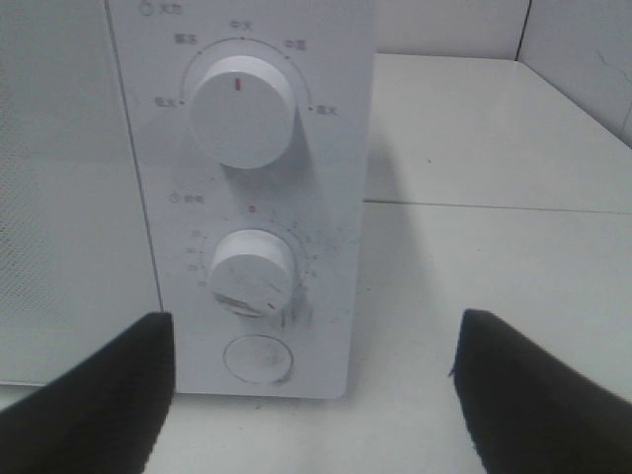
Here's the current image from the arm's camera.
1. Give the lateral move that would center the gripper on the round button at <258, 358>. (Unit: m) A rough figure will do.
left by 0.03 m
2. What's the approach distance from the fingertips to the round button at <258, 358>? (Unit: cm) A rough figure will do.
12 cm
